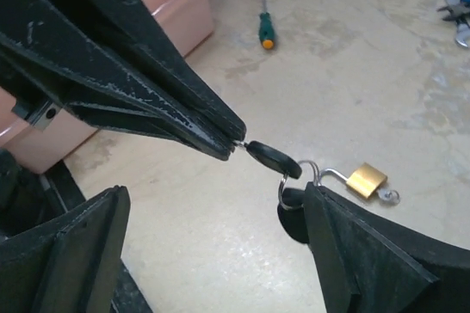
Q: Which would a tape measure from the camera show a smaller reading for, the small brass padlock at [367, 180] or the black-headed key at [272, 157]?
A: the black-headed key
Q: From the viewpoint of someone looking back toward the camera, is the small brass padlock at [367, 180] left of the black-headed key at [272, 157]?
A: yes
Q: Starting at the black-headed key at [272, 157] in the picture, which horizontal direction leads toward the small brass padlock at [367, 180], left or right?
A: right
Q: Suppose a depth sensor read the black-headed key at [272, 157] as exactly as far away as the small brass padlock at [367, 180], and the reading for the small brass padlock at [367, 180] was accurate. Was the reading for the black-headed key at [272, 157] too low or too high?
A: too high
